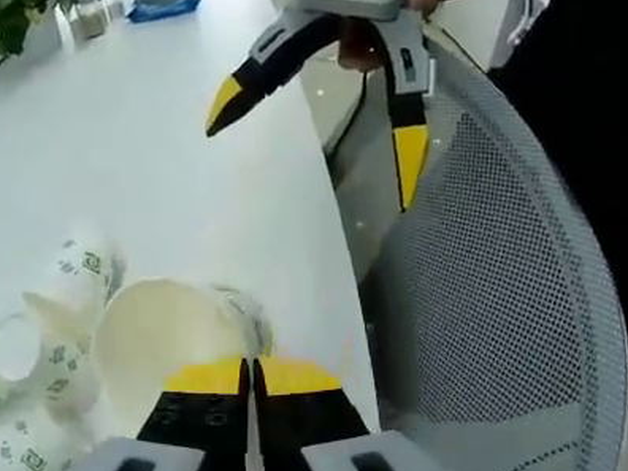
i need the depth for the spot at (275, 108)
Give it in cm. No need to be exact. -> 43
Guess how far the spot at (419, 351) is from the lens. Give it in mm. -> 309
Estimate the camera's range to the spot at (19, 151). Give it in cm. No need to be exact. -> 35
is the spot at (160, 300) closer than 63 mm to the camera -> nope
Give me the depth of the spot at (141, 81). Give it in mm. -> 449
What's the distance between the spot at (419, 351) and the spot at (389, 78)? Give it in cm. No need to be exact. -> 25
